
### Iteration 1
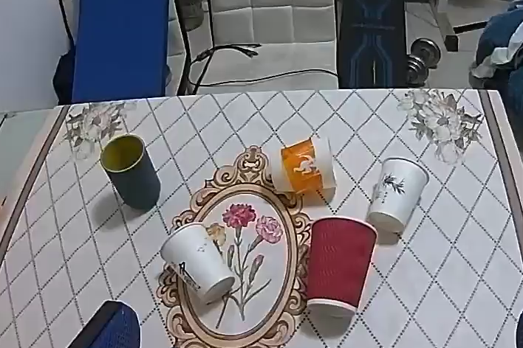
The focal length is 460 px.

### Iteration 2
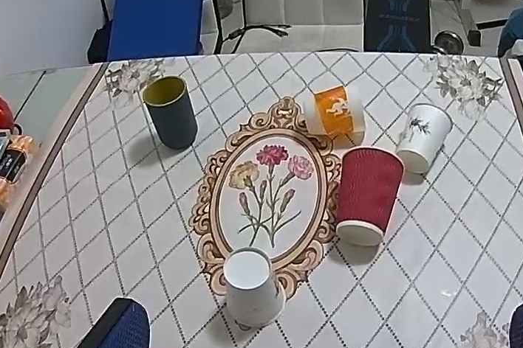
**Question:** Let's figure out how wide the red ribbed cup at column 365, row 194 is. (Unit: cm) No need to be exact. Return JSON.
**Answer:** {"value_cm": 8}

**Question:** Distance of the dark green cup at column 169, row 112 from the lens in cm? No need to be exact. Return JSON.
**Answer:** {"value_cm": 67}

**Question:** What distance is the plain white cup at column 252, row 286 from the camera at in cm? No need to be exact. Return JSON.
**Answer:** {"value_cm": 48}

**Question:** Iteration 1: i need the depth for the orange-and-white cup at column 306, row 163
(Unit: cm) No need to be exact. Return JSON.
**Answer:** {"value_cm": 66}

